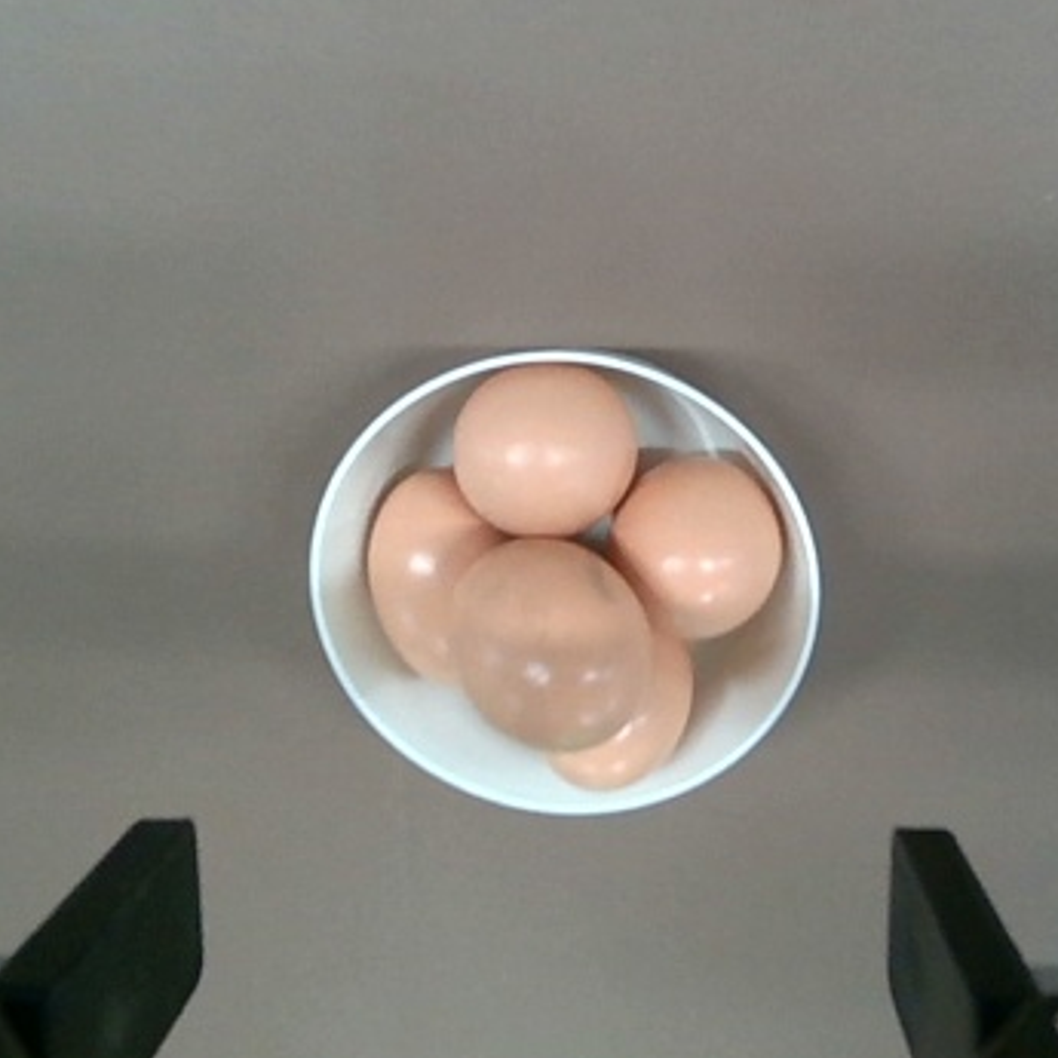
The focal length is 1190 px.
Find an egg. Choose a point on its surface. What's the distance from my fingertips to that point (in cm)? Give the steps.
Where the fingertips would meet: at (555, 854), depth ≈ 16.4 cm
Egg: at (547, 449), depth ≈ 26.1 cm
Forward = object depth − fingertip depth = 26.1 − 16.4 = 9.7 cm
Right of the fingertips ≈ -0.8 cm
Down from the fingertips ≈ -5.4 cm
Total distance = √(forward² + right² + down²) = √(9.7² + (-0.8)² + (-5.4)²) = 11.1 cm
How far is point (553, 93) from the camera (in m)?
0.284
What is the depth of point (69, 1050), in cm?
11.6
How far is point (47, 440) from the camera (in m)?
0.320
